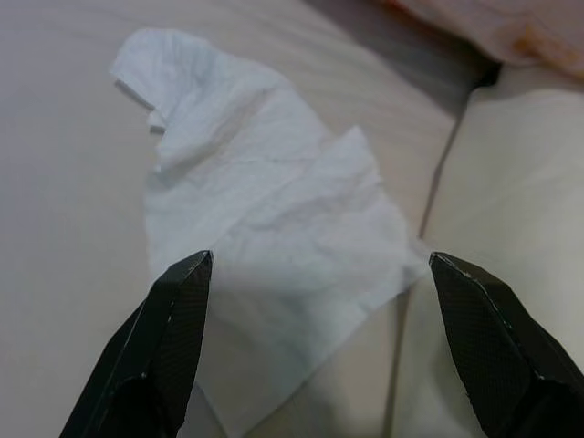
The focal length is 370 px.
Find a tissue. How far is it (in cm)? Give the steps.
Pixel: (265, 220)
Edges: (149, 252), (368, 146)
Span in the image = sqrt((368 - 149)^2 + (252 - 146)^2) = 243 px
Real span: about 9.2 cm
Depth = focal length * real span / span in the image = 370 * 9.2 / 243 = 14.0 cm
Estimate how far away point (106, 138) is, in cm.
16.5
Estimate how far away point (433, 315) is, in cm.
11.8
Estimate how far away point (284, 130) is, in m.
0.15
